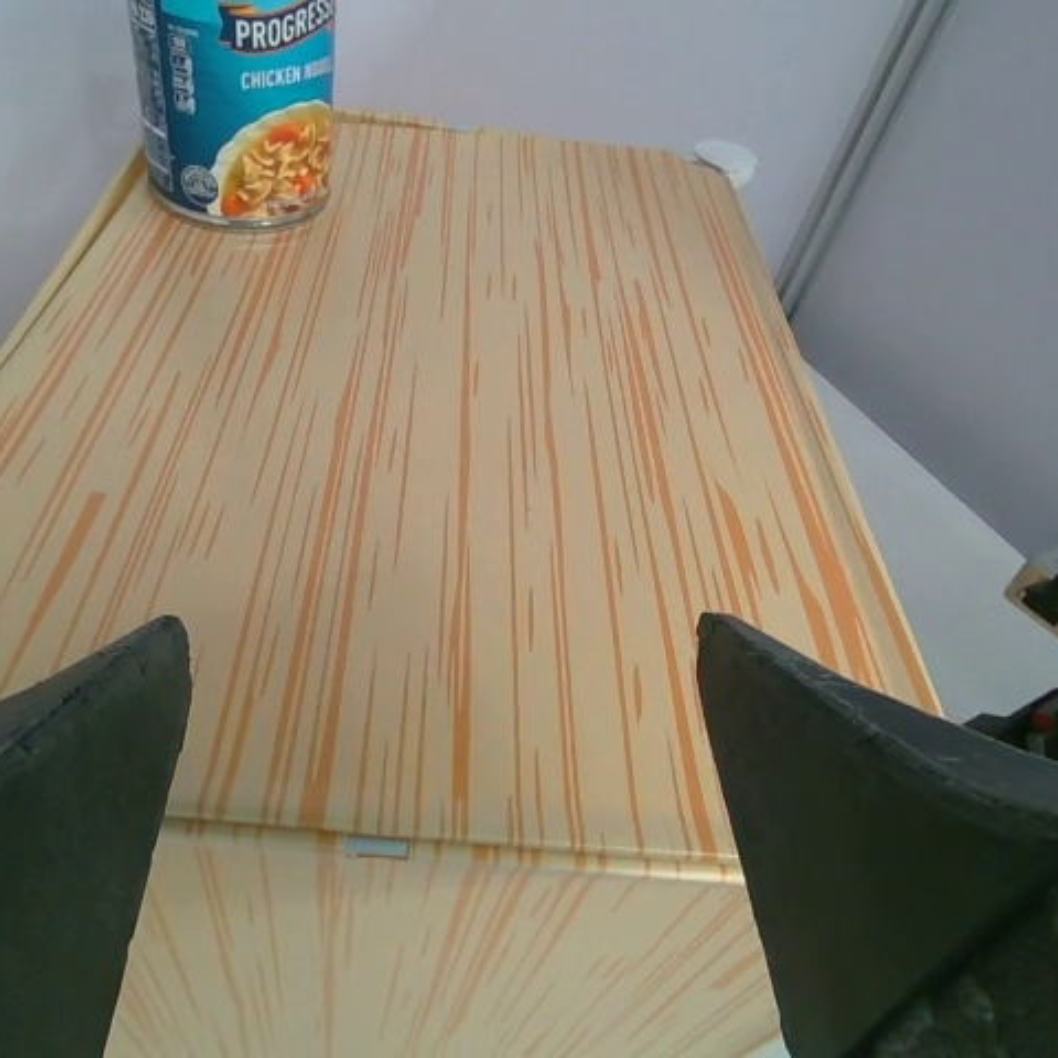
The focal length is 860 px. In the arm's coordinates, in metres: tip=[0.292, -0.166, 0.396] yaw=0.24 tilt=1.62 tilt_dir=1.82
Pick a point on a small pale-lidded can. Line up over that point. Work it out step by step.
Small pale-lidded can: at (234, 76)
Spot straight below the gripper: (405, 812)
Error right in the image ≈ -0.082 m
Error up in the image ≈ 0.276 m
Image right, in the arm's axes = (cos(yaw), sin(yaw)) = (cos(0.24), sin(0.24)) = (0.971, 0.238)
Image up, in the arm's axes = (-sin(yaw), cos(yaw)) = (-0.238, 0.971)
Move = error right × image right + error up × image up = -0.082 × (0.971, 0.238) + 0.276 × (-0.238, 0.971) = (-0.145, 0.248) m
Target = tip + move = (0.292, -0.166) + (-0.145, 0.248) = (0.147, 0.082) m
Distance to move = √((-0.145)² + 0.248²) = 0.287 m
Lined up already (within 0.02 m)? 0.287 ≥ 0.02, so no
